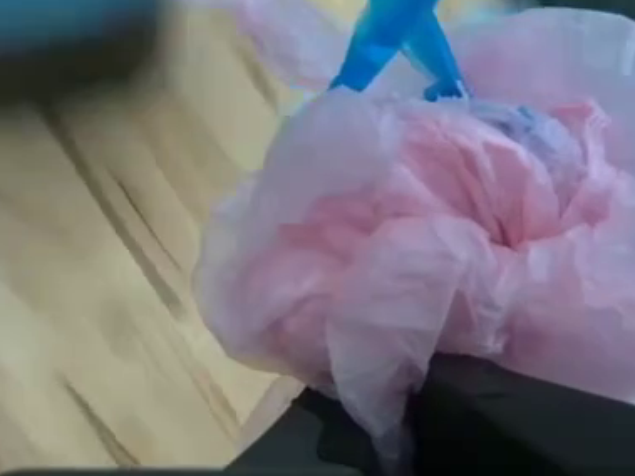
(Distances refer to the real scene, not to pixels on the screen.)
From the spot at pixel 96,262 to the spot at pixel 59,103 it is 4.3 inches.
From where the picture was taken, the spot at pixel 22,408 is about 12.0 inches away.
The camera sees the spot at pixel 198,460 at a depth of 12.3 inches.
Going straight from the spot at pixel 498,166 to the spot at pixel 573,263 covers 0.9 inches.
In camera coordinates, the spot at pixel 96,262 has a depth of 13.1 inches.
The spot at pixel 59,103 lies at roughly 14.0 inches from the camera.
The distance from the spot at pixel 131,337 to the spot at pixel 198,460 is 3.3 inches.
